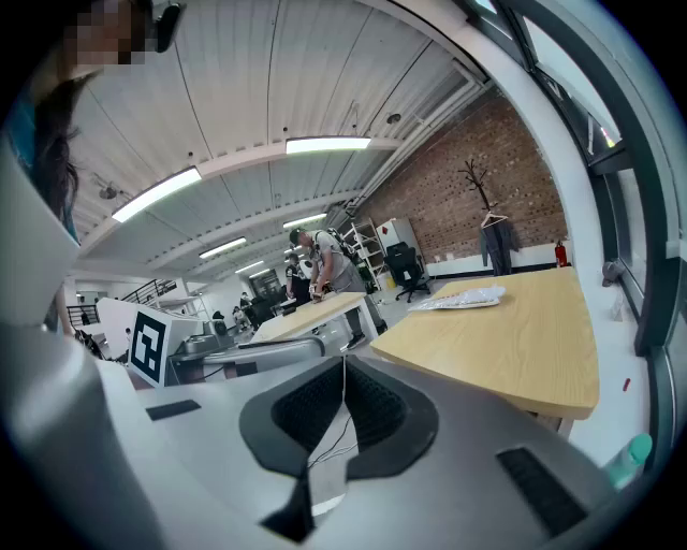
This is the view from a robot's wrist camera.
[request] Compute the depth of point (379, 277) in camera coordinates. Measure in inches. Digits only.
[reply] 172.8
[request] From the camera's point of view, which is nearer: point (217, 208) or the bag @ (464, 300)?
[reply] bag @ (464, 300)
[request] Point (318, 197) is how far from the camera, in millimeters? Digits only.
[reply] 3942
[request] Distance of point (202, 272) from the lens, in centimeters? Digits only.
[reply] 438.1
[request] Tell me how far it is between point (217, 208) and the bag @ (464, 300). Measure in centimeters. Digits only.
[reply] 368.2
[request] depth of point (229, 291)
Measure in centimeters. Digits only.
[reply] 492.6
